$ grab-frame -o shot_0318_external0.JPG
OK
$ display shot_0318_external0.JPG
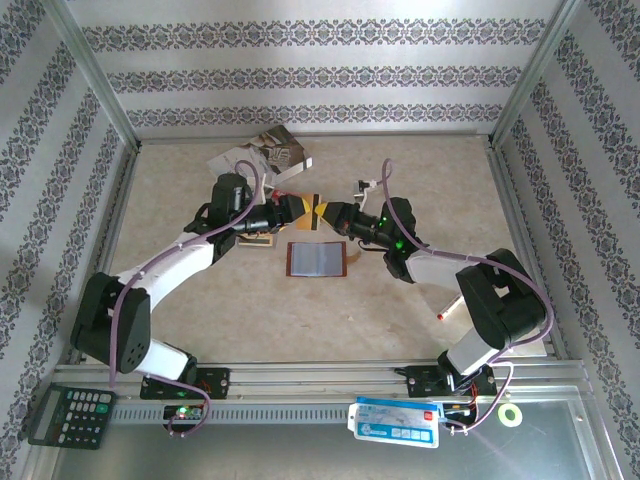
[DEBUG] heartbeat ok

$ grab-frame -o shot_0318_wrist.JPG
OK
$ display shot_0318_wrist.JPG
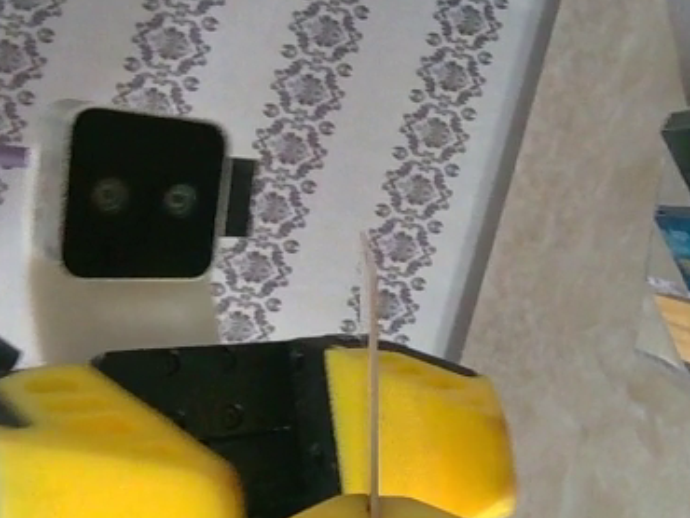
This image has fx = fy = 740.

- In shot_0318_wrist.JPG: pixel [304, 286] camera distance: 71.5 centimetres
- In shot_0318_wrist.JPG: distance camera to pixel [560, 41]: 65.7 centimetres
